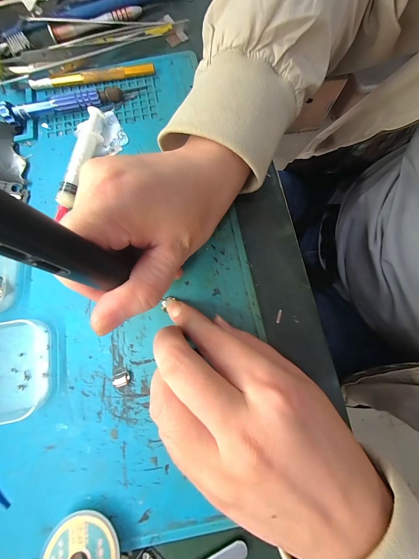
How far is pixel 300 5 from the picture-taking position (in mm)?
113

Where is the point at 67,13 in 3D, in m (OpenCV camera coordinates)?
(-0.136, -0.257, 0.186)

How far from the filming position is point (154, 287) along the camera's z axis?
11.3cm

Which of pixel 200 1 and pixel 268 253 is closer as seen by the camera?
pixel 268 253

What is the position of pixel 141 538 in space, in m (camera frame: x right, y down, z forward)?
(-0.041, 0.158, 0.152)

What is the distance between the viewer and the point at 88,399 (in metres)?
0.162

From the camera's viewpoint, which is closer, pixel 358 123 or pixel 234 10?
pixel 234 10

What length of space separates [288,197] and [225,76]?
1.022ft

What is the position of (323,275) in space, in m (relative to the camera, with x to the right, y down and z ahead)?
(0.181, -0.011, 0.340)

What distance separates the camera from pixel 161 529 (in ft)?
0.501

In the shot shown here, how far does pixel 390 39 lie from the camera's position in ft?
0.551

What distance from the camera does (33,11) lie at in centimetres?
20.1

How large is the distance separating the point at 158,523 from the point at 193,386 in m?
0.116

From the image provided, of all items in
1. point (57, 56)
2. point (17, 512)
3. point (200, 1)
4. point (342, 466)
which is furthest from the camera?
point (200, 1)

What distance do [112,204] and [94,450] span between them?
0.538 feet

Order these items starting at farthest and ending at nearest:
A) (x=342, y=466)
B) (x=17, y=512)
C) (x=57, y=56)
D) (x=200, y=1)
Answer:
(x=200, y=1) > (x=57, y=56) > (x=17, y=512) > (x=342, y=466)

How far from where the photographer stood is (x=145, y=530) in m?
0.152

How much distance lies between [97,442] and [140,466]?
33 mm

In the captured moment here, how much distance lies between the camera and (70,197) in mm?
171

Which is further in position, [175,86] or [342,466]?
[175,86]

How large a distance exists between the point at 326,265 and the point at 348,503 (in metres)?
0.298

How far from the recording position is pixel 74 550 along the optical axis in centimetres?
14.3

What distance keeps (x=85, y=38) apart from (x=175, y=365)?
31.5 cm
